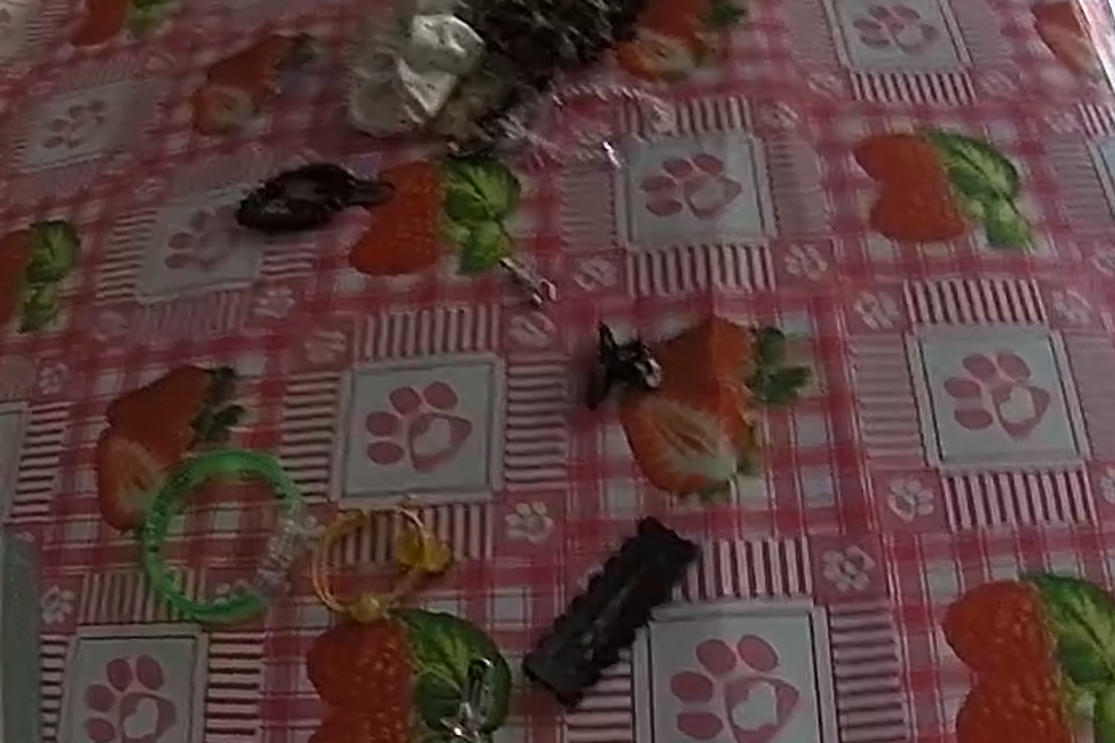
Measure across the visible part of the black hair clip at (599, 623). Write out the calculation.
True span ≈ 8.1 cm
Opposite edges: (544, 689), (677, 532)
Apparent span = √((677 − 544)² + (689 − 532)²) = 206 px
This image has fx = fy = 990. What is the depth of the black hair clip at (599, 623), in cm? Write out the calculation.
Distance from the camera = focal length × true span ÷ apparent span = 990 × 8.1 ÷ 206 = 38.9 cm
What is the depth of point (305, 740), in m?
0.373
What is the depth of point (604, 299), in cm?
44.7
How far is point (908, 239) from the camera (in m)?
0.454
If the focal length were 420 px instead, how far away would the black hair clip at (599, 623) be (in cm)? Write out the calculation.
Distance from the camera = focal length × true span ÷ apparent span = 420 × 8.1 ÷ 206 = 16.5 cm
